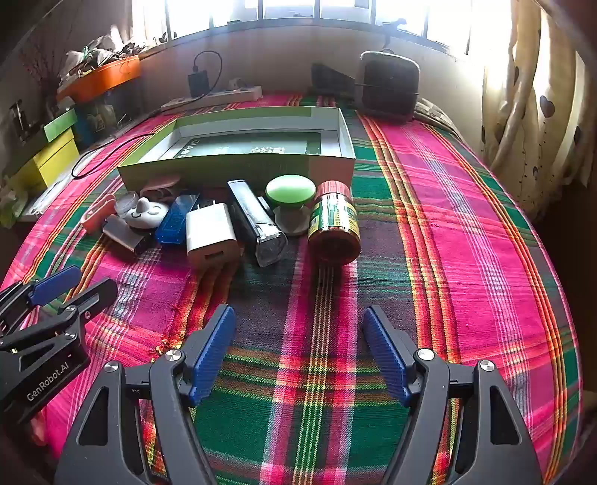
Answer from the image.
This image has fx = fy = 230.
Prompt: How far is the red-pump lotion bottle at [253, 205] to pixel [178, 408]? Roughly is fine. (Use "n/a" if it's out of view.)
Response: n/a

